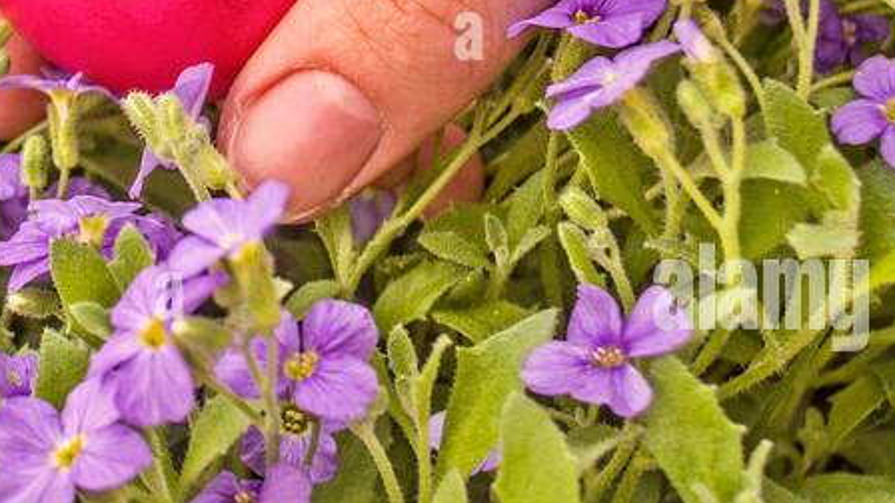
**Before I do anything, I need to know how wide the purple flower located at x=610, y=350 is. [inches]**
0.7 inches.

